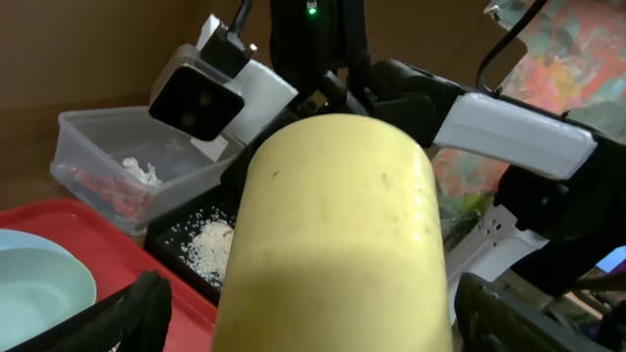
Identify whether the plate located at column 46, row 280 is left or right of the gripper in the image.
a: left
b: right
a
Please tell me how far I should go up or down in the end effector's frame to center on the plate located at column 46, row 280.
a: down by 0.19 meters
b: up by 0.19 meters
a
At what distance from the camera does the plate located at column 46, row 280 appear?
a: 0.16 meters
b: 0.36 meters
b
